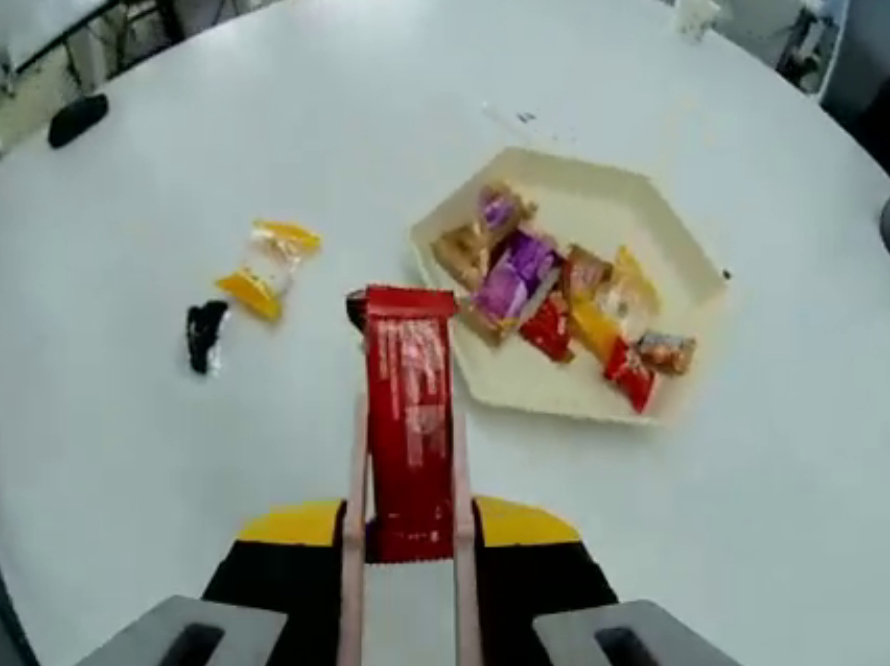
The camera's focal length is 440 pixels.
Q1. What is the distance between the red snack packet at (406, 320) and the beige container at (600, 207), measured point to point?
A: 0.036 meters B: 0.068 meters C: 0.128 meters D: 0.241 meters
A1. D

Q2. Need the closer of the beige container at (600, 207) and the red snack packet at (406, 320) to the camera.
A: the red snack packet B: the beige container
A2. A

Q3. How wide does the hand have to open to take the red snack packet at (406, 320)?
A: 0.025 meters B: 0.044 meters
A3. A

